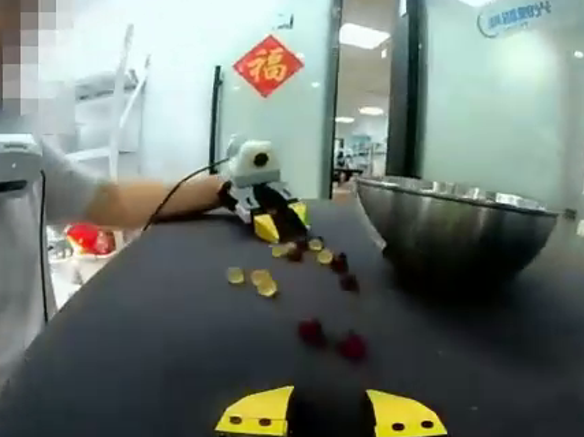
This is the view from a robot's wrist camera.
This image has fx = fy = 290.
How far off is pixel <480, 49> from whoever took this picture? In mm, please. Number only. 549
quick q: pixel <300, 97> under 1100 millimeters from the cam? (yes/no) no
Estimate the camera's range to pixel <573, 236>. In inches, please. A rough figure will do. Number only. 14
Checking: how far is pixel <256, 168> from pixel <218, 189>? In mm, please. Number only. 110
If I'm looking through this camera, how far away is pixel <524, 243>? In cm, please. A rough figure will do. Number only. 16
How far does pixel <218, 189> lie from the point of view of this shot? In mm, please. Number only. 515
